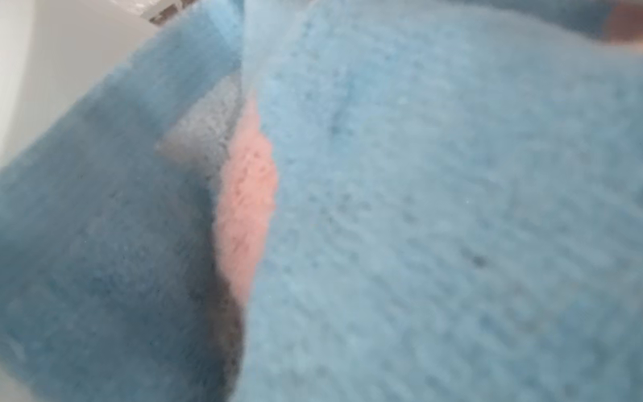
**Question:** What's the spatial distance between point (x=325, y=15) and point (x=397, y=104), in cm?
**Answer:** Straight line: 1.6 cm.

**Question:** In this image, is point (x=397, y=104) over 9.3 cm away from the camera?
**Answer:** Nope.

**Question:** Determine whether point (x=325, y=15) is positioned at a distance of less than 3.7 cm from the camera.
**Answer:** Nope.

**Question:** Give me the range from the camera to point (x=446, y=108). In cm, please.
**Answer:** Estimated at 5.8 cm.

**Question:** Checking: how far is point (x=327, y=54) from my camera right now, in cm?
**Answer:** 6.7 cm.

